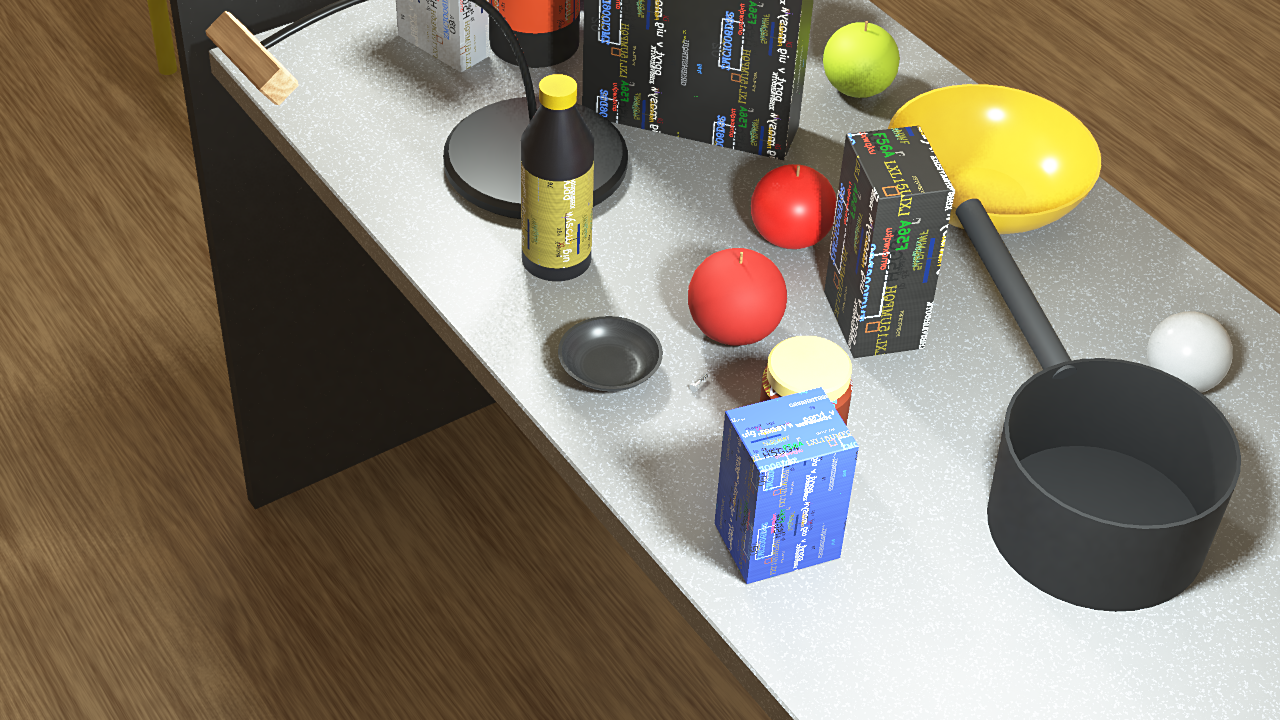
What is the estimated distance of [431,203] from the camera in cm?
171.6

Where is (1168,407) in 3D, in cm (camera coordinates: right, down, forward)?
(40.1, 3.6, 147.2)

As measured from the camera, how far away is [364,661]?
2.22 m

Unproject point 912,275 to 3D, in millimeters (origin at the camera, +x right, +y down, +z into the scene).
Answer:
(216, -67, 1541)

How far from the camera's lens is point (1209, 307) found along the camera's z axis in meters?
1.66

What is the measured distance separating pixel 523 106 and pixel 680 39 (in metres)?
0.17

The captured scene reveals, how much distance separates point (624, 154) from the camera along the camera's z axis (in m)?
1.75

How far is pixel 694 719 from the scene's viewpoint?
2.18 meters

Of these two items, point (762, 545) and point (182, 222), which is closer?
point (762, 545)

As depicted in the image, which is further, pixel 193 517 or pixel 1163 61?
pixel 1163 61

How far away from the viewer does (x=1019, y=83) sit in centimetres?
306.7

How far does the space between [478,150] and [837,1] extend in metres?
0.45

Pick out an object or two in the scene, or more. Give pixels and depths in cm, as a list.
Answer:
- box (784,484): 135.4 cm

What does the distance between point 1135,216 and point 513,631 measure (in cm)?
90.2

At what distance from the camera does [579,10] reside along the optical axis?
1.87 metres

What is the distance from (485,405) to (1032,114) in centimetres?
96.8

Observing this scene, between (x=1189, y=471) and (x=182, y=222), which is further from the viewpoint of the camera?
(x=182, y=222)

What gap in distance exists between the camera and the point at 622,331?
62.65 inches
